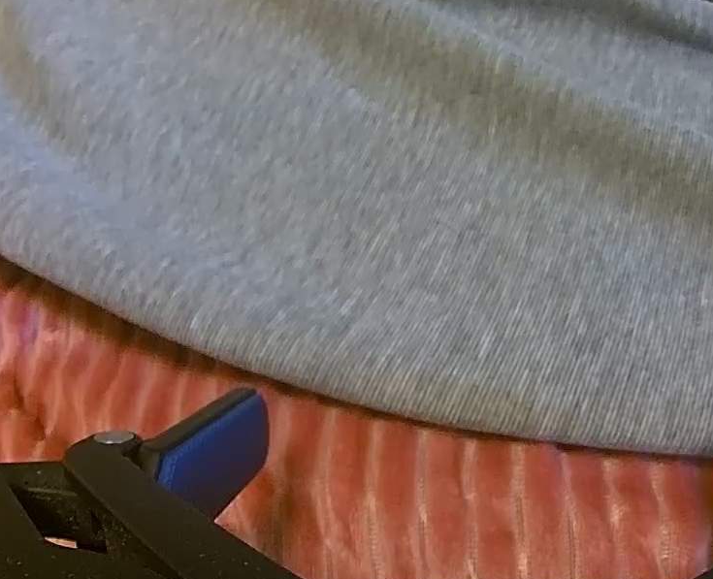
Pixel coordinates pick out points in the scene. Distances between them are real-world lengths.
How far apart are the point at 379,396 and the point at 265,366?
3.0cm

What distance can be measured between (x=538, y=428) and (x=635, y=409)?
0.022 meters

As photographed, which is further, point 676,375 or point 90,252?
point 90,252

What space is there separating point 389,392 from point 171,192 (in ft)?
0.294

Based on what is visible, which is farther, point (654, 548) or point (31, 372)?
point (31, 372)

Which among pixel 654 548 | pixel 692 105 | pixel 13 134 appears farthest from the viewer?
pixel 13 134

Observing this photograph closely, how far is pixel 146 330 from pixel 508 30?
0.139 metres

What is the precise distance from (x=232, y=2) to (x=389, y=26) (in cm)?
6.8

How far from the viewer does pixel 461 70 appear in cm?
20.0

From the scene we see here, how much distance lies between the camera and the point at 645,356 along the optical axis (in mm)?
155

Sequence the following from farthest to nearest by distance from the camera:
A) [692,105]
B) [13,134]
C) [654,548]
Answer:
1. [13,134]
2. [692,105]
3. [654,548]

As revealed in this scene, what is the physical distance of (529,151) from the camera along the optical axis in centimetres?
18.8

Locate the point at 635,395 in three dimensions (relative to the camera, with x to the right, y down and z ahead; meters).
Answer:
(0.061, 0.024, 0.153)

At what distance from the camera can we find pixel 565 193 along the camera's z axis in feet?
0.592

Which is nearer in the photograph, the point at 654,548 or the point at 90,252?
the point at 654,548

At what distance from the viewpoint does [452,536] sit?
0.503 feet

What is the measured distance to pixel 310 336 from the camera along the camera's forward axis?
6.96 inches

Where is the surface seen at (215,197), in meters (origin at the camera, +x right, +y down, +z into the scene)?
(-0.040, -0.025, 0.205)

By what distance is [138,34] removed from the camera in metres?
0.250

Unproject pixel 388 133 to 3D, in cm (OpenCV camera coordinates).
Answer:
(0.9, -4.4, 20.3)

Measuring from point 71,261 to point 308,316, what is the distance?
2.89 inches

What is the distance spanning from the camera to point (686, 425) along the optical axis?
14.7 cm

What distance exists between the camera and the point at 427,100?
204 mm
